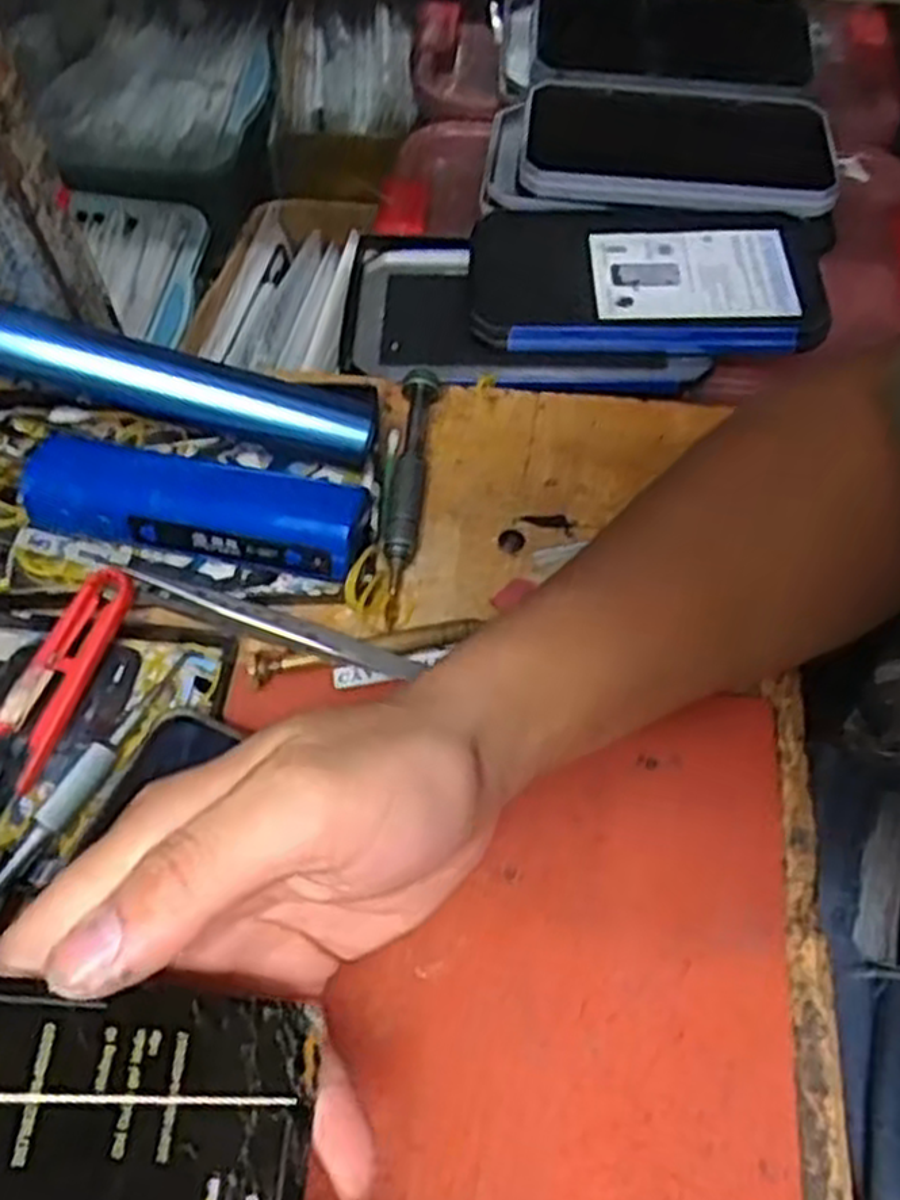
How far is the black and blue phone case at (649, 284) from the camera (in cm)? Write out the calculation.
Edge pixels: (469, 281), (823, 286)
Physical size ≈ 18.3 cm
Size in pixels = √((823 − 469)² + (286 − 281)²) = 354 px
Focal length ≈ 990 px
Distance = focal length × physical size / size in pixels = 990 × 18.3 / 354 = 51.2 cm
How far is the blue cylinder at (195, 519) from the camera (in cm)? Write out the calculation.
Edge pixels: (20, 479), (368, 539)
Physical size ≈ 14.2 cm
Size in pixels = √((368 − 20)² + (539 − 479)²) = 353 px
Distance = focal length × physical size / size in pixels = 990 × 14.2 / 353 = 39.8 cm
